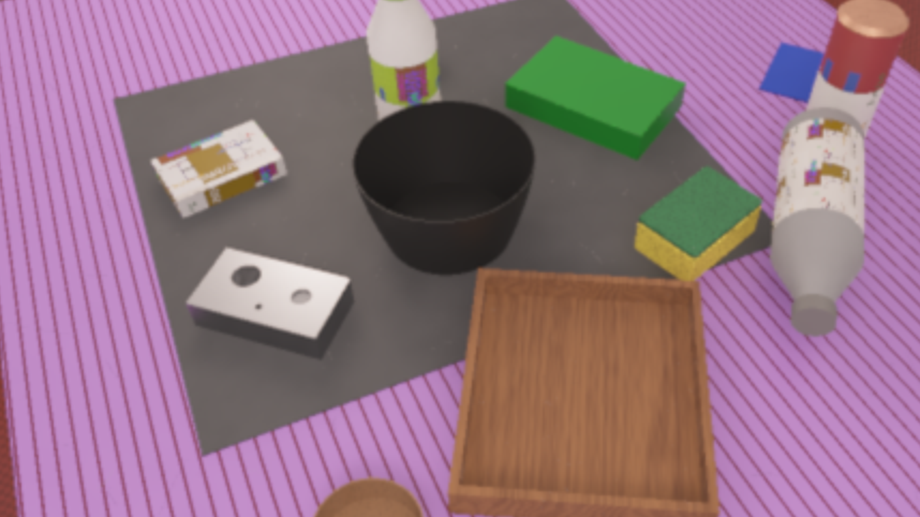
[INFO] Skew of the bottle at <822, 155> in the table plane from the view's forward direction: 20 deg
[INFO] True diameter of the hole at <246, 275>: 0.9 in
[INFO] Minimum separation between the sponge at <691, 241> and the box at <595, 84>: 2.6 in
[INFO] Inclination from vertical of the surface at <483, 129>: 11 deg
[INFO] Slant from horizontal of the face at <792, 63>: 0 deg
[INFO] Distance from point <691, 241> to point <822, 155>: 5.0 in
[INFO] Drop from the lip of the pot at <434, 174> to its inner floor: 2.8 in
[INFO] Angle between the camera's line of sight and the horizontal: 48 deg
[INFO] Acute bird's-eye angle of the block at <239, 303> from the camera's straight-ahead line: 67 deg
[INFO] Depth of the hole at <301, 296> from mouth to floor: 0.2 in
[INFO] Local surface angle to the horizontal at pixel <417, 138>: 78 deg
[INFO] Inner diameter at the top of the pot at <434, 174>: 5.3 in
